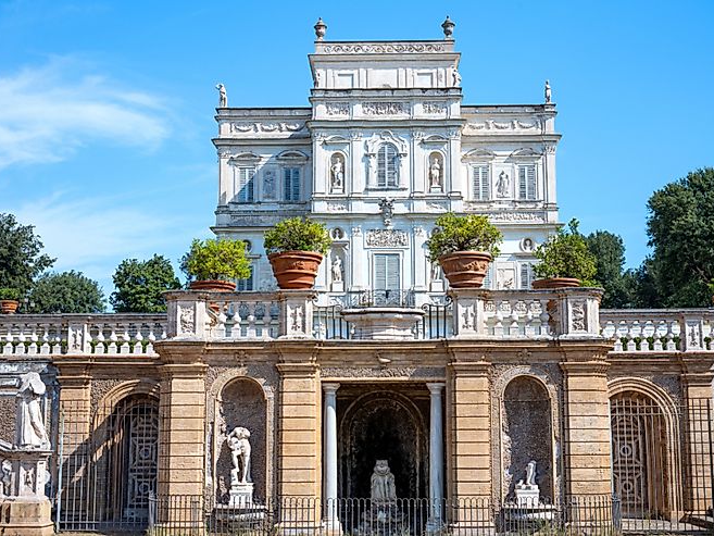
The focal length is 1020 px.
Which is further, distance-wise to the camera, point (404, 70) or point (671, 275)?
point (404, 70)

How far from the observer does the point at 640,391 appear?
18.4 metres

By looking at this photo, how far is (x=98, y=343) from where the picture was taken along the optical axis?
1928 cm

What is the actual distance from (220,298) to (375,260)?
37.1 m

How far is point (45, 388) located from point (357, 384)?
5.39m

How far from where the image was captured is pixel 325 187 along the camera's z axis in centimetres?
5503

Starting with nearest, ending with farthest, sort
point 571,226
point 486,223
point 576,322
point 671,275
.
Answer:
1. point 576,322
2. point 486,223
3. point 671,275
4. point 571,226

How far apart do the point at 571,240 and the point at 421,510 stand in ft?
49.3

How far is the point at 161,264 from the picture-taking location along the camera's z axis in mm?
53171

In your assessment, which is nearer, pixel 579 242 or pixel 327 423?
pixel 327 423

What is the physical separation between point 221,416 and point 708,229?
35.6 m

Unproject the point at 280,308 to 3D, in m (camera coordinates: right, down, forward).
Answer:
(-1.26, 0.66, 16.91)

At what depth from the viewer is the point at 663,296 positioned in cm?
4903

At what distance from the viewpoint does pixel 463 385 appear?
54.1 feet

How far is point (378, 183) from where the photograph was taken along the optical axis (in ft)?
180

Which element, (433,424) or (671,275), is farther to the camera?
(671,275)

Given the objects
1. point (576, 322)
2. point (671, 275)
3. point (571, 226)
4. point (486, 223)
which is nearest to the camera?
point (576, 322)

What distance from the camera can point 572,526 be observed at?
16.0 meters

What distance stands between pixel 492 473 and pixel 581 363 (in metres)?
2.28

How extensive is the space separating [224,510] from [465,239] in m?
6.72

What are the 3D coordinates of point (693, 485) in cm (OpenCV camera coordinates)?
(605, 390, 1820)

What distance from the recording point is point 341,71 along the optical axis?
2296 inches

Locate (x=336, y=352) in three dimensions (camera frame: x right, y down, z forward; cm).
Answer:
(-34, 139, 1679)
